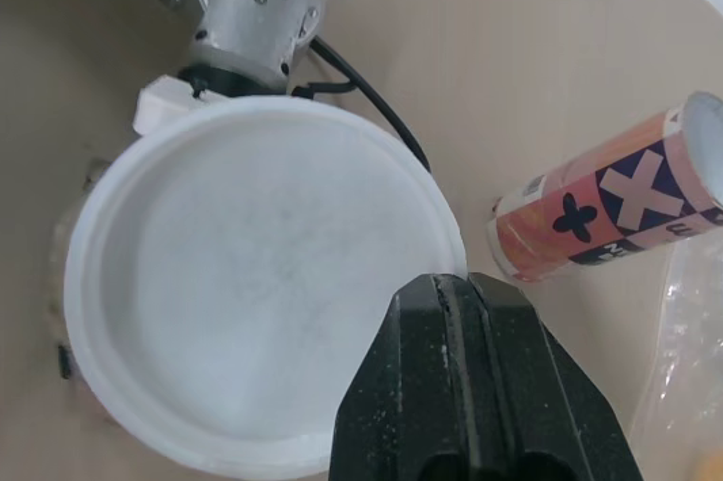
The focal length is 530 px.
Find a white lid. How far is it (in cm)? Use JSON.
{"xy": [247, 243], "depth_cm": 10.4}
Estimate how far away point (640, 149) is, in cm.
25.6
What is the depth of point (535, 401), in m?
0.061
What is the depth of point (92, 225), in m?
0.084
